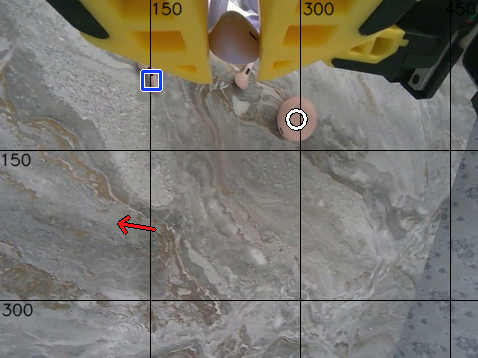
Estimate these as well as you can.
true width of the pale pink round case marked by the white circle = 48mm
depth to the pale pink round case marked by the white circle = 318mm
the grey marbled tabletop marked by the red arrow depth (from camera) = 261mm
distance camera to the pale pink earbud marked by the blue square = 243mm
